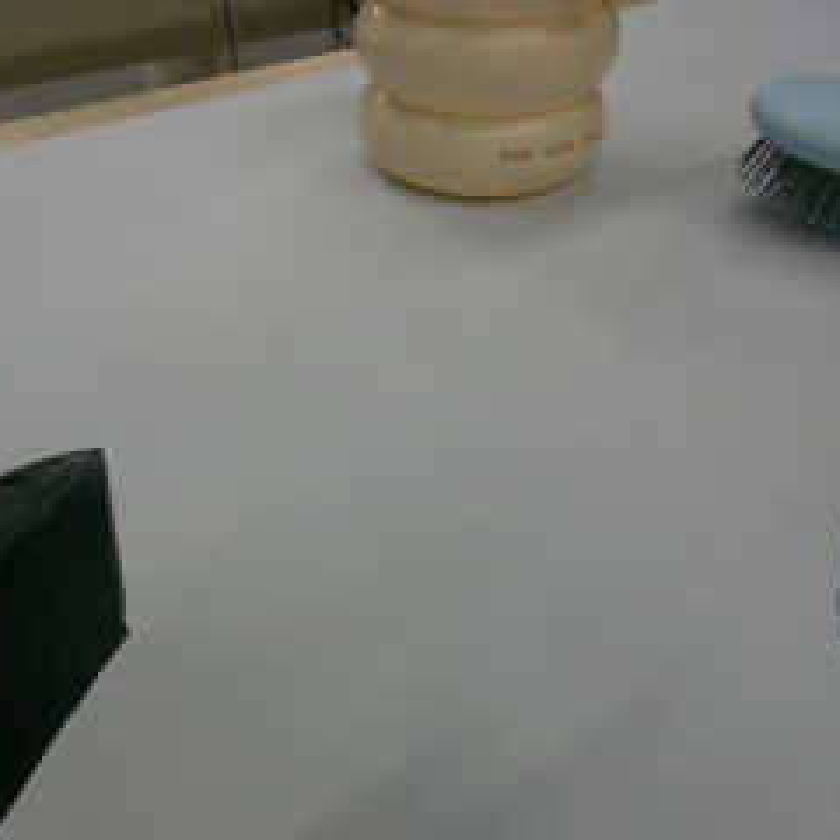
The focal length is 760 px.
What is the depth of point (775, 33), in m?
0.485
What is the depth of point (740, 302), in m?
0.254
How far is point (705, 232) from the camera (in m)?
0.289
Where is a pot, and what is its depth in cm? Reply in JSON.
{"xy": [491, 106], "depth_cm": 27.5}
